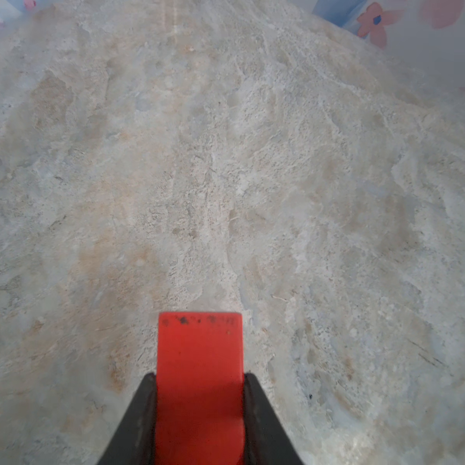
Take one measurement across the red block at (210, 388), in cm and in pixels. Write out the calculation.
Real size ≈ 2.9 cm
Endpoints: (157, 388), (242, 388)
Size in the image = 242 - 157 = 85 px
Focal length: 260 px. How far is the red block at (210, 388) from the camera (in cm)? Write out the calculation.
Distance from the camera = focal length · real size / size in the image = 260 · 2.9 / 85 = 8.9 cm
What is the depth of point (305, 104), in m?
0.25
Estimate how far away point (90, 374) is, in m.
0.16
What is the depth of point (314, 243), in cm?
20.1
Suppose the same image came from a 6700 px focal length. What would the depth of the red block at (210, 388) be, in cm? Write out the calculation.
Distance from the camera = focal length · real size / size in the image = 6700 · 2.9 / 85 = 228.6 cm
